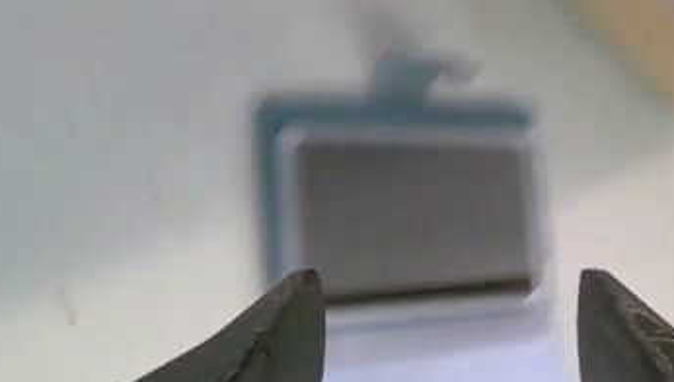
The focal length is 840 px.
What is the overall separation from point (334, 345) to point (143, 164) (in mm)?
80

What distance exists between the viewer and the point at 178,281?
259 millimetres

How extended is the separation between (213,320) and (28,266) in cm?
5.3

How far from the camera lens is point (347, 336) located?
0.865ft

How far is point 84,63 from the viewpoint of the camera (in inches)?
10.29

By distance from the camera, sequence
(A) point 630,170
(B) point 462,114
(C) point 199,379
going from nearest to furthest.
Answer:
(C) point 199,379
(B) point 462,114
(A) point 630,170

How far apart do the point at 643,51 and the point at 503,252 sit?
98mm

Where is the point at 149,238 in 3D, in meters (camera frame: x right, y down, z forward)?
(-0.054, 0.014, 0.259)

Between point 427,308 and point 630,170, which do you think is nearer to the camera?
point 427,308

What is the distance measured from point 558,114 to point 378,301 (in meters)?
0.108

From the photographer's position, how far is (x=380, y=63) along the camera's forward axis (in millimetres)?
294

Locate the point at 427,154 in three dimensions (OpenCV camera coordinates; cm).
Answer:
(3.2, -1.2, 28.6)

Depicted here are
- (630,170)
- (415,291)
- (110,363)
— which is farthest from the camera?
(630,170)

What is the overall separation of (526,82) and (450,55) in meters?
0.033

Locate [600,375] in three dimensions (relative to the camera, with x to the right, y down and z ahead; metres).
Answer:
(0.038, 0.026, 0.116)

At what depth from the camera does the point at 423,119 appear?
292 mm

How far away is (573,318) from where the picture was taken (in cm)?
30.4

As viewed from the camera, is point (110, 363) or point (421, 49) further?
point (421, 49)

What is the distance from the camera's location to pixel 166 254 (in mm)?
259

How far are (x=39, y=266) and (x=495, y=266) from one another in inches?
5.62

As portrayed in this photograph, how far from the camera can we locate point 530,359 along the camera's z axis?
11.18 inches

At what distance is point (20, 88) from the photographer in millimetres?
254

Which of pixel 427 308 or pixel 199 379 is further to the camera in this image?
pixel 427 308
